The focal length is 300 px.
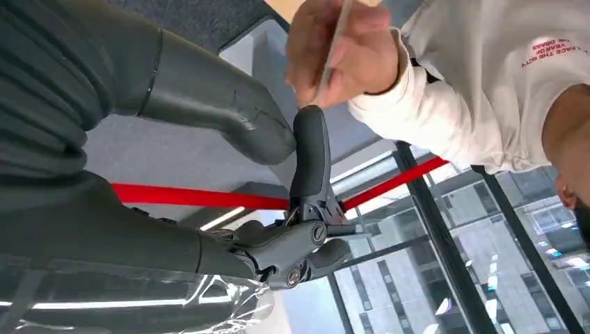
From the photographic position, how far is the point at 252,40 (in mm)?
1421

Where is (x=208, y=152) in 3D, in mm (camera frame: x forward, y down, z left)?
(2379, -131, 690)

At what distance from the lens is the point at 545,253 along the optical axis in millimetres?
2630

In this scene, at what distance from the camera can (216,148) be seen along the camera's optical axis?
7.735 ft

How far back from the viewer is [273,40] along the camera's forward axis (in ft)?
4.777

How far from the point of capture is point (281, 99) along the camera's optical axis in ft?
4.451

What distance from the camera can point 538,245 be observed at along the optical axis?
8.757ft

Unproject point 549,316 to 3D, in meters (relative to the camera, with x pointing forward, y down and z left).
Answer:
(2.558, 1.261, -2.181)

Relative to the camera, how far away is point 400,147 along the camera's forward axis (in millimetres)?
3480

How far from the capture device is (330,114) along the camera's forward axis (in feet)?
8.080

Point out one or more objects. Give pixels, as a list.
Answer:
- card (332,49)
